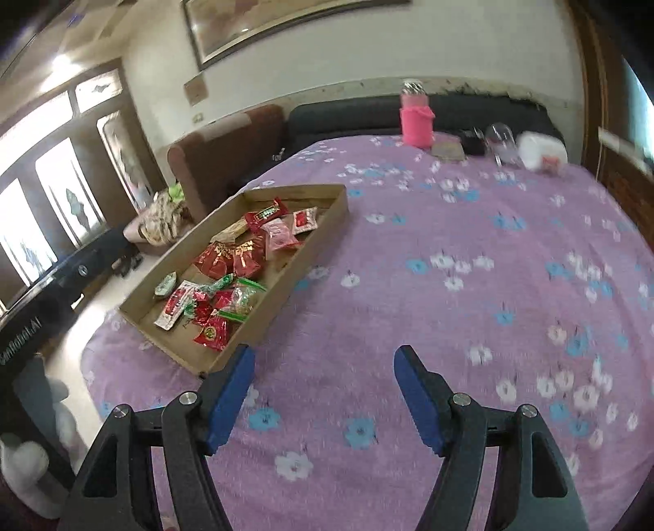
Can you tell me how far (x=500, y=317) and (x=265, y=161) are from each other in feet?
5.61

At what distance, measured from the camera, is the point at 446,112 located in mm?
1079

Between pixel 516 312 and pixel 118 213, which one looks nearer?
pixel 516 312

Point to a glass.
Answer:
(501, 141)

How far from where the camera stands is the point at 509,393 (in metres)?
0.13

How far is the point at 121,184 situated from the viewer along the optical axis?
212.9 centimetres

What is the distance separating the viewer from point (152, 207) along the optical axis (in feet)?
6.81

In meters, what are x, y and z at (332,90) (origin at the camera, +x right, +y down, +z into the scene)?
(0.066, -1.376, 1.422)

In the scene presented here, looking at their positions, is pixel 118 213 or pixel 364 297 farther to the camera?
pixel 118 213

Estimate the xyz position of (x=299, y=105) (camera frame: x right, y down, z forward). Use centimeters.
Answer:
(-17.2, -131.6, 152.5)

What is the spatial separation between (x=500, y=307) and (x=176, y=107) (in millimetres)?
3123

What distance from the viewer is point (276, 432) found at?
0.509 ft

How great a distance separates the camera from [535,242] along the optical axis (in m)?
0.23

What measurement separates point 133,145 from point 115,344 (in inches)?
130.91

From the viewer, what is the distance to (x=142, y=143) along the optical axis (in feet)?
7.27

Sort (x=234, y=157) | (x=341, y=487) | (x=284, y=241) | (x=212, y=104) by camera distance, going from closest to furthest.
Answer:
(x=341, y=487), (x=284, y=241), (x=234, y=157), (x=212, y=104)

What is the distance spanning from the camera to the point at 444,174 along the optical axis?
15.55 inches

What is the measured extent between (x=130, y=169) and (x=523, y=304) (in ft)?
11.66
